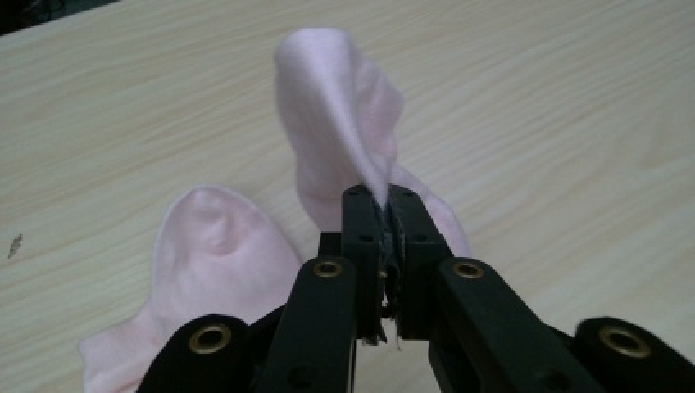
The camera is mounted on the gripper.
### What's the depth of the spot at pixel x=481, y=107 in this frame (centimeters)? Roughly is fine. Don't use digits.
Twenty-seven centimetres

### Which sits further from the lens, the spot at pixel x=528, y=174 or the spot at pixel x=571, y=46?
The spot at pixel x=571, y=46

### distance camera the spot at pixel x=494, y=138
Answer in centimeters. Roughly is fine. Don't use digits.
Twenty-five centimetres

